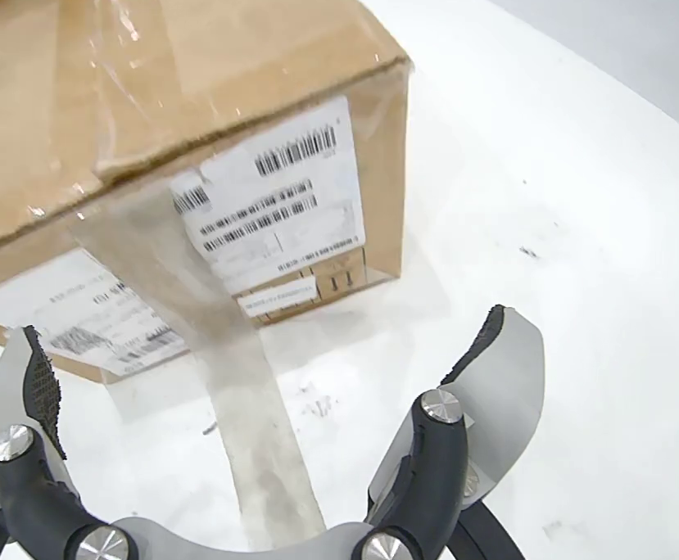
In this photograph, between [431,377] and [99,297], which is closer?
[99,297]

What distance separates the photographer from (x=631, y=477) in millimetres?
210

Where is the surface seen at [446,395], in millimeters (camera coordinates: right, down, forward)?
(22, 25, 87)

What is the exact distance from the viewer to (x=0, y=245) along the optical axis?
0.436 ft

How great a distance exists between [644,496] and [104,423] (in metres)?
0.322

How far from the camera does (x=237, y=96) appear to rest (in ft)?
0.465

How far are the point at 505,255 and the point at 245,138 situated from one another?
197 millimetres

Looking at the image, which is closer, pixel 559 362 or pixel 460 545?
pixel 460 545

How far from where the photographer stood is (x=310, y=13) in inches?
6.22

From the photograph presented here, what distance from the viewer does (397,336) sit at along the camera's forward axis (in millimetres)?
258

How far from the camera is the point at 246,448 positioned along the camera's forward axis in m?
0.236

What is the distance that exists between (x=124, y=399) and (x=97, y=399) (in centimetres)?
2.4

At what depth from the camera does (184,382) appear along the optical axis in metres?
0.259

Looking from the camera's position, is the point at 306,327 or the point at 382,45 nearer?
the point at 382,45

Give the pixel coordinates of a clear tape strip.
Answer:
(257, 429)

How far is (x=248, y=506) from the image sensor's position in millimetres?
221

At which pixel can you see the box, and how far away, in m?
(282, 216), 0.181 m

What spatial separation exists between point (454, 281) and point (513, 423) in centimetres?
18.9

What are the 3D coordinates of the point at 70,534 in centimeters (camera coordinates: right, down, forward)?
(-4.3, 4.1, 5.4)
